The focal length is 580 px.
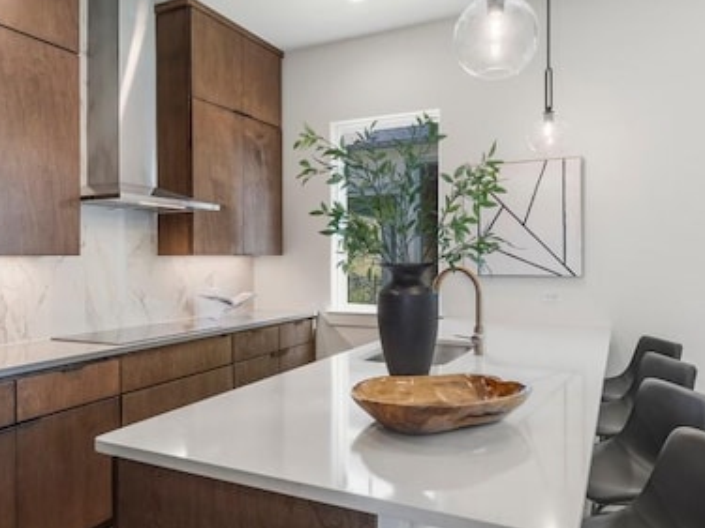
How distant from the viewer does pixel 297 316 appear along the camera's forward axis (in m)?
4.23

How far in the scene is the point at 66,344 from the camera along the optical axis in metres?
2.81

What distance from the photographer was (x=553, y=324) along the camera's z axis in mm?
3668

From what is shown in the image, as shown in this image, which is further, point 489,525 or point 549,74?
point 549,74

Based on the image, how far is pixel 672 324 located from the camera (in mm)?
3391

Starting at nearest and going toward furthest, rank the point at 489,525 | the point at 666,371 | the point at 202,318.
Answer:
the point at 489,525
the point at 666,371
the point at 202,318

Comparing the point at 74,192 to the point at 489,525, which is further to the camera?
the point at 74,192

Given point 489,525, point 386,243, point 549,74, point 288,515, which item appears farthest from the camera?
point 549,74

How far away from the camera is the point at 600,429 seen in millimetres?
2565

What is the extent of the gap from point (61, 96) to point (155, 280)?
1397 millimetres

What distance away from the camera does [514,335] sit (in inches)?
123

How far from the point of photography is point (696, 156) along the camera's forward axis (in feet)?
10.9

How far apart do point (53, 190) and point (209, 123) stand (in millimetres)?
1284

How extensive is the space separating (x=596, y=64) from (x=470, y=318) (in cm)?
179

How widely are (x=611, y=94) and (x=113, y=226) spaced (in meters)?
3.15

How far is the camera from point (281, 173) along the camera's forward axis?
180 inches

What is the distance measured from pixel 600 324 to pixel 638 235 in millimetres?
572

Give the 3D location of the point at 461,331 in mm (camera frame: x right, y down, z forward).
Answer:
(598, 371, 3205)

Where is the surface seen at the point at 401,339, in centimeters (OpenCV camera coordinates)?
(15, 24, 183)

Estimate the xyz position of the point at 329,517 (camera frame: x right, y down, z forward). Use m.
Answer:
(-0.04, 0.47, 1.07)

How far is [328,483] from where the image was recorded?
106 cm

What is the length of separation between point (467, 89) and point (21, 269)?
2.95 metres

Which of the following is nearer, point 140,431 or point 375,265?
point 140,431
